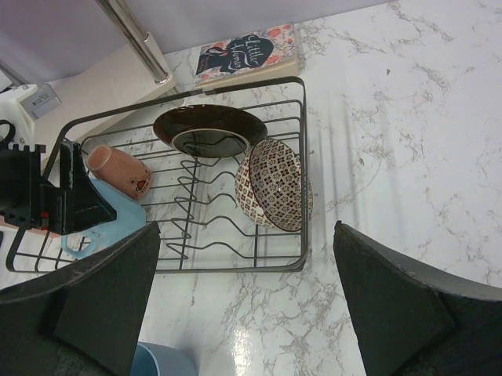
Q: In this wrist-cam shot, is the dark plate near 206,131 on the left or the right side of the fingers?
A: Left.
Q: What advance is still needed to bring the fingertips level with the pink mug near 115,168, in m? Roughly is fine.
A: 0.23 meters.
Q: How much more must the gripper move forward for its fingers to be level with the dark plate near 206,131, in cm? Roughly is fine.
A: 23 centimeters.
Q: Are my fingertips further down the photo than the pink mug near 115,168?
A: Yes.
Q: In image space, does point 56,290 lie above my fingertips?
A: No.
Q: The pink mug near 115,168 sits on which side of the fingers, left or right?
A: Left.
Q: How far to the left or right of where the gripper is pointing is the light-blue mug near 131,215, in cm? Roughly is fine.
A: Left 17 centimeters.
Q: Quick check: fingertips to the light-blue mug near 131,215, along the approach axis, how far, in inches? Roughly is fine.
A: 7 inches.
